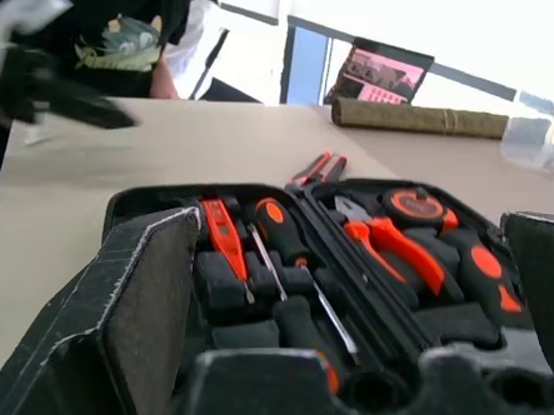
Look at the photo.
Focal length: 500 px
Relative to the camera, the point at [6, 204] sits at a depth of 40 centimeters.
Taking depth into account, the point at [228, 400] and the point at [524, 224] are 7 centimeters apart.
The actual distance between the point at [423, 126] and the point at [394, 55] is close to 45 centimeters.
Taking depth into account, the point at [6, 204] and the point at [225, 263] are 21 centimeters apart.
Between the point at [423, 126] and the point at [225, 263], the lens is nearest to the point at [225, 263].
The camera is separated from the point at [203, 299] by 28 centimeters.
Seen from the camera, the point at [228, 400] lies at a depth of 5 centimeters.
